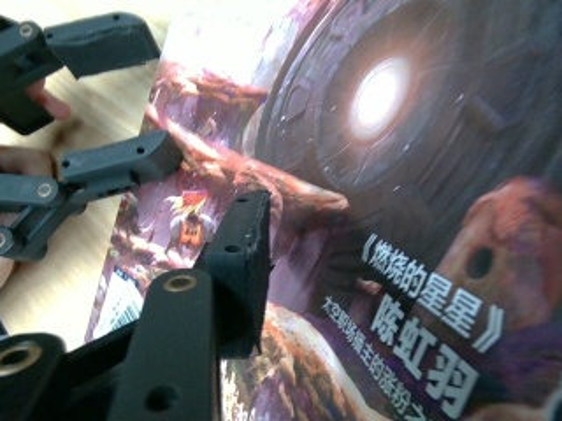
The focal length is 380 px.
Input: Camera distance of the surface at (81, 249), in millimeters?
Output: 210 mm
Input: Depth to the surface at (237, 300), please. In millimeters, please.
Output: 75 mm
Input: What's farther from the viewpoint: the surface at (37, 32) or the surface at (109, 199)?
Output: the surface at (109, 199)
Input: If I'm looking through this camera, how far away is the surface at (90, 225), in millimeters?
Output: 206 mm
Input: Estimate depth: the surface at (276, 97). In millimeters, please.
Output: 142 mm
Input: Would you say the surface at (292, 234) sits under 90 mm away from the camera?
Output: no
